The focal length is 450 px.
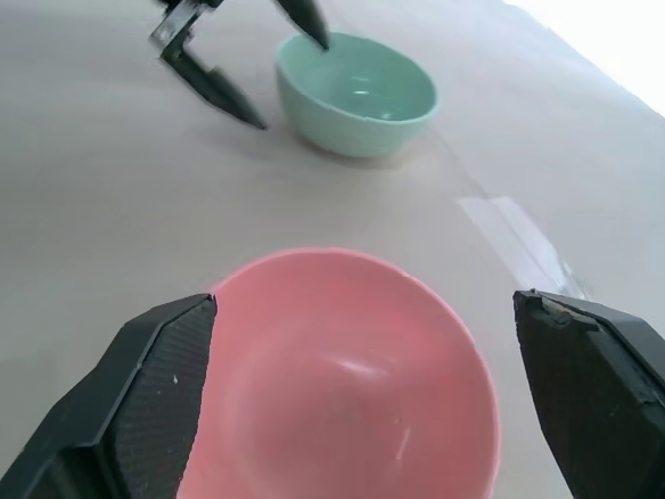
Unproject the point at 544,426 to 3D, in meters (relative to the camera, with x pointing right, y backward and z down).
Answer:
(0.041, -0.087, 0.034)

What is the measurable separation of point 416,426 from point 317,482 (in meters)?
0.054

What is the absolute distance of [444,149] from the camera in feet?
1.345

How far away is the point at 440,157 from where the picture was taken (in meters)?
0.401

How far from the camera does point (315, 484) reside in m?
0.201

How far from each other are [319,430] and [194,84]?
21.1 cm

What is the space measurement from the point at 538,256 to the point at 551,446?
29.7cm

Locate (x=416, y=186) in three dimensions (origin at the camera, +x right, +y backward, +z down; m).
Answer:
(0.067, -0.367, -0.051)

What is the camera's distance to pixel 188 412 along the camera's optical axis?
82 millimetres

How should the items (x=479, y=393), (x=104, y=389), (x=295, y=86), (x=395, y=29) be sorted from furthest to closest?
(x=395, y=29)
(x=295, y=86)
(x=479, y=393)
(x=104, y=389)

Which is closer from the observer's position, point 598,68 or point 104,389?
point 104,389

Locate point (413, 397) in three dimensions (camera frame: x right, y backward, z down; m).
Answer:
(0.041, -0.224, 0.074)

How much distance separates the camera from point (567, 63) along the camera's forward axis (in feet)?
2.079

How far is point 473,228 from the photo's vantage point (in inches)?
13.95

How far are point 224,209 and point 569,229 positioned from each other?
0.288 m

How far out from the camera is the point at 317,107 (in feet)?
0.984

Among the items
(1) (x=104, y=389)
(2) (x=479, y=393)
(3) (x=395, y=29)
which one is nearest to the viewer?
(1) (x=104, y=389)

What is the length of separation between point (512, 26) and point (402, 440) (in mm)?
661

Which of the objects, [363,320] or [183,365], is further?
[363,320]

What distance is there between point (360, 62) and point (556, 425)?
346 millimetres

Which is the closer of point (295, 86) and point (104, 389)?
point (104, 389)

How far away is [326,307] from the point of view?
0.759 ft

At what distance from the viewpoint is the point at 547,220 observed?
385mm
